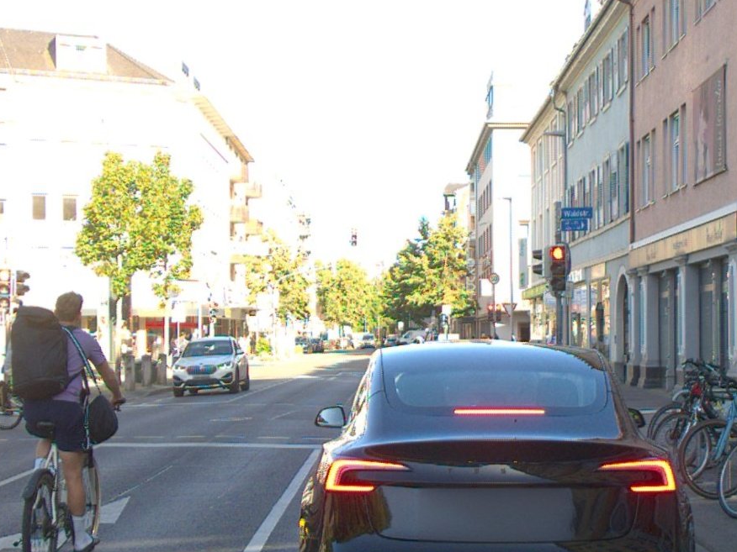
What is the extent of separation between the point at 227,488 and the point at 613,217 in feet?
101

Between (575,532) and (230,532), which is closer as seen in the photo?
(575,532)

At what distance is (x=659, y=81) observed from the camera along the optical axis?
3559 centimetres

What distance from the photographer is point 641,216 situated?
126 ft

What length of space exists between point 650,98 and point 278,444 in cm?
2145

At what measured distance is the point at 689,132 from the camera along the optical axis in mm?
31972

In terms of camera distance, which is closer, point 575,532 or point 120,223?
point 575,532

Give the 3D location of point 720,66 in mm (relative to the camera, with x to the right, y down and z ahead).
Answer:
(7531, -4282, 28861)

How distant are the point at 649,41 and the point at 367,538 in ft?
112

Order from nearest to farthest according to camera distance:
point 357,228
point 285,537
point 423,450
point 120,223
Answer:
point 423,450
point 285,537
point 120,223
point 357,228

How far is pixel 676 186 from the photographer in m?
34.1

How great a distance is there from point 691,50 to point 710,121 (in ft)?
9.12

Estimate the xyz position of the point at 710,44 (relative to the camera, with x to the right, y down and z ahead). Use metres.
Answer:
(7.56, -4.90, 29.83)

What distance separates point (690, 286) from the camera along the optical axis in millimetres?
32042

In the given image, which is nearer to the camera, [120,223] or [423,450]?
[423,450]

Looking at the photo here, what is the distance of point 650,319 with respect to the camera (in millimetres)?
36973

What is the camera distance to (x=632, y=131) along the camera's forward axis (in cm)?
3933

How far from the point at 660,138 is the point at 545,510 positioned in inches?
1216

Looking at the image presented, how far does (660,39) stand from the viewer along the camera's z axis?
117ft

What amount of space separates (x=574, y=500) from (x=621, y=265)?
36.9 metres

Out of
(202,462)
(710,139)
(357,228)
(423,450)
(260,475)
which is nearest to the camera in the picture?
(423,450)

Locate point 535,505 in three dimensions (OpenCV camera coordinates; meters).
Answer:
(0.71, 0.93, 5.69)

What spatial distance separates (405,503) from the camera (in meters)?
5.70
